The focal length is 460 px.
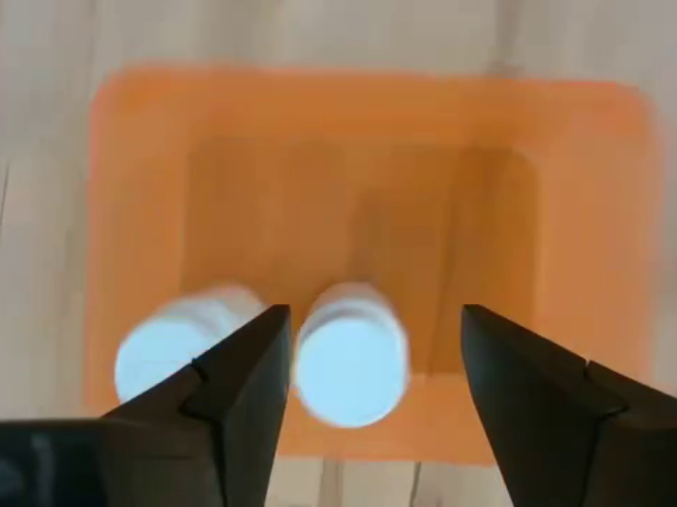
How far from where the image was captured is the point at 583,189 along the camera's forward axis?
21.2 cm

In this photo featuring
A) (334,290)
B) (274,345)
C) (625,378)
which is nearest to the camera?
(625,378)

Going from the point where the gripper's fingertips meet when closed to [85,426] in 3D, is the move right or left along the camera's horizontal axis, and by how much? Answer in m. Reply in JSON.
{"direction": "left", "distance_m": 0.033}

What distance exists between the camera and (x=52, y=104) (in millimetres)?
221

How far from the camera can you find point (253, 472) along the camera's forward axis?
0.078m

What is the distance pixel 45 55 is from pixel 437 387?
0.248 m

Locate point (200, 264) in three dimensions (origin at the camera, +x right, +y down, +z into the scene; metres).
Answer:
(-0.064, 0.005, 0.216)

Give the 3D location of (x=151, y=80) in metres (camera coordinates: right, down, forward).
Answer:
(-0.088, -0.081, 0.215)

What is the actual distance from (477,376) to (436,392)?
0.433ft

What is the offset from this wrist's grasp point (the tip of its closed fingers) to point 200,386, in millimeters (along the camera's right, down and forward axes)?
(-32, 2, -40)

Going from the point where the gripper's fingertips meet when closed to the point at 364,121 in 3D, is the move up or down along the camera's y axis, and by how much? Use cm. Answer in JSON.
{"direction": "up", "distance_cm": 7.9}

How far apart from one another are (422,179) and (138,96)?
5.46 inches

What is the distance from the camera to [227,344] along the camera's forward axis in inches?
3.35

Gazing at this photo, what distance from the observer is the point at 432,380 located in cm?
21.8

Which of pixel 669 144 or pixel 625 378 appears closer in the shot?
pixel 625 378

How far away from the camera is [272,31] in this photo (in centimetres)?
21.5

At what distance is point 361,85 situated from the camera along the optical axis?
212mm

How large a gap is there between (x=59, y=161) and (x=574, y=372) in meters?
0.239

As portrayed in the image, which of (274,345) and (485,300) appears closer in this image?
(274,345)

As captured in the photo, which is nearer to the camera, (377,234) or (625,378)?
(625,378)

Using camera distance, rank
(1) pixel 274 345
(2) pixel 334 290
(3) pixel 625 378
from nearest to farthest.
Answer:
1. (3) pixel 625 378
2. (1) pixel 274 345
3. (2) pixel 334 290

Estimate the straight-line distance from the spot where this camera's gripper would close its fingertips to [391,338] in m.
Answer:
0.045

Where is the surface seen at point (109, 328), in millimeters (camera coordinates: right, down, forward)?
(-109, 36, 218)

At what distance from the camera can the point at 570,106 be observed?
0.209 metres

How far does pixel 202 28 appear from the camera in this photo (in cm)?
21.6

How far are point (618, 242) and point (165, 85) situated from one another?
22.7 centimetres

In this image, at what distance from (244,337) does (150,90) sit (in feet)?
0.565
